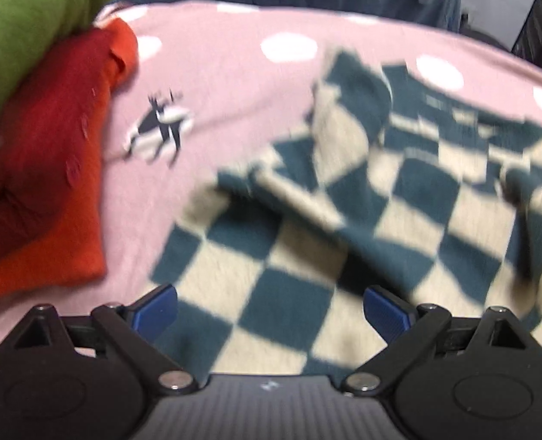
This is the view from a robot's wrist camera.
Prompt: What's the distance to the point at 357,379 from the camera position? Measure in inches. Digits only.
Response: 2.5

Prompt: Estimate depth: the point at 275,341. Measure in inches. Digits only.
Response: 7.9

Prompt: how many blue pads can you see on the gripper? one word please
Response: two

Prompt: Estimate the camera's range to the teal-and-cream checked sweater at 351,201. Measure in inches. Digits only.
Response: 9.0

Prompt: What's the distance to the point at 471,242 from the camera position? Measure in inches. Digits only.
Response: 8.5

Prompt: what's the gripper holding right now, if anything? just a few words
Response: nothing, it's open and empty

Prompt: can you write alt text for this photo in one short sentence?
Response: an open black gripper in front of a checked garment lying on pink fabric with white spots.

